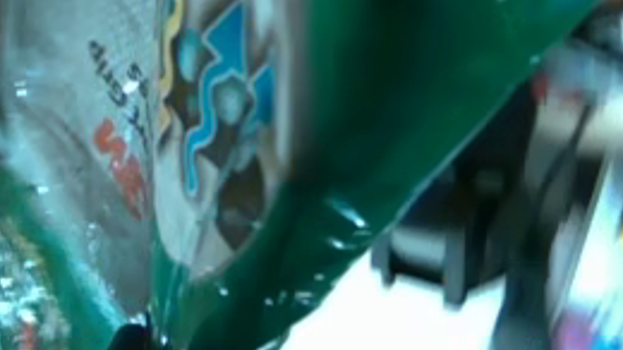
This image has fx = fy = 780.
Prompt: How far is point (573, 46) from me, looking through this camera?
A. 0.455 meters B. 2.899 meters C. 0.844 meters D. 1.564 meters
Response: A

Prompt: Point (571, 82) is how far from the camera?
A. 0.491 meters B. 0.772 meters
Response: A

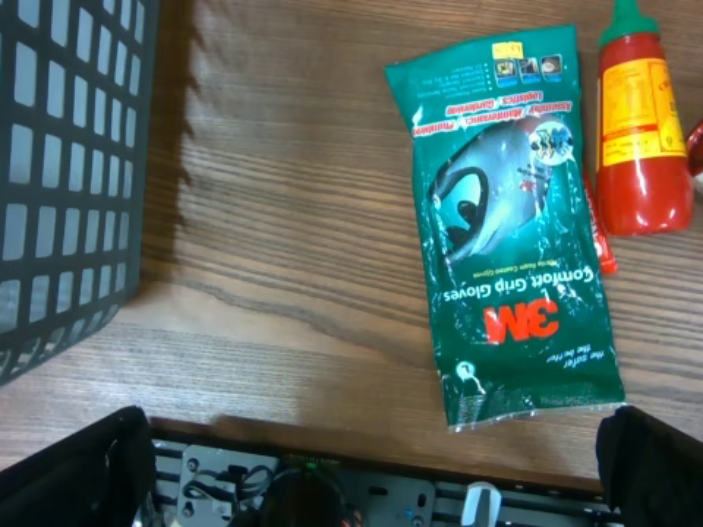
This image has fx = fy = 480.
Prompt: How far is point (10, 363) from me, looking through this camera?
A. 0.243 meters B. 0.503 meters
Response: A

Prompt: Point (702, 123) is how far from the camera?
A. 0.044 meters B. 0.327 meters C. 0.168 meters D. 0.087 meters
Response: B

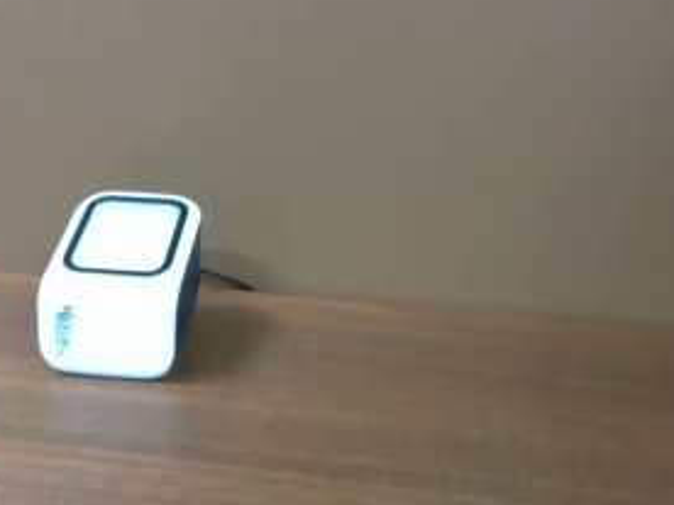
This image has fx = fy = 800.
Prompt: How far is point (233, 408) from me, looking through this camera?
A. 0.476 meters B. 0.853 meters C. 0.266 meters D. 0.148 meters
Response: A

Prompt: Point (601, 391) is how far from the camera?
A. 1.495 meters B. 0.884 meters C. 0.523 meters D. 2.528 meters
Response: C

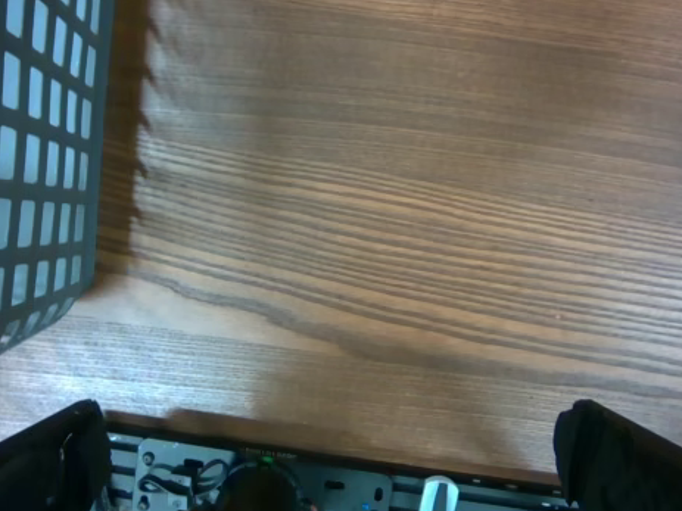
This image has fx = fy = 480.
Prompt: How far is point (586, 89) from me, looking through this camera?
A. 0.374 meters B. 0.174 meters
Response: A

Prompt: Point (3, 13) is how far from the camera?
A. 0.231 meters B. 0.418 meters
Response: A

